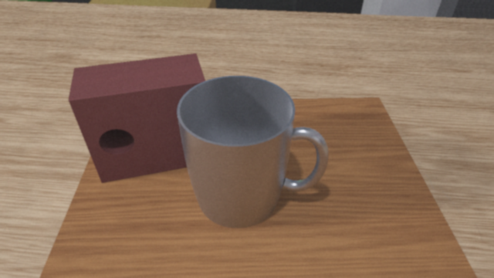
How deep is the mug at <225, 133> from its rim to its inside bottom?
0.105 m

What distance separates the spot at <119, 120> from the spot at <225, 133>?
0.100 m

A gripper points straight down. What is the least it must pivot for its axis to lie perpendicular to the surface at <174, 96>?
90°

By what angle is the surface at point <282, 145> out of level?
89°

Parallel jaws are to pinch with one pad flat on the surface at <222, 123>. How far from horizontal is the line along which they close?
3°

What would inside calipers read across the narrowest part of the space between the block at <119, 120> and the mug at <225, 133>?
0.005 m

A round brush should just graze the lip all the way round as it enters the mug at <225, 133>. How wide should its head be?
0.089 m

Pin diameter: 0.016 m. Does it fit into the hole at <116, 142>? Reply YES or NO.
YES

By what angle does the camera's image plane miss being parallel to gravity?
42°

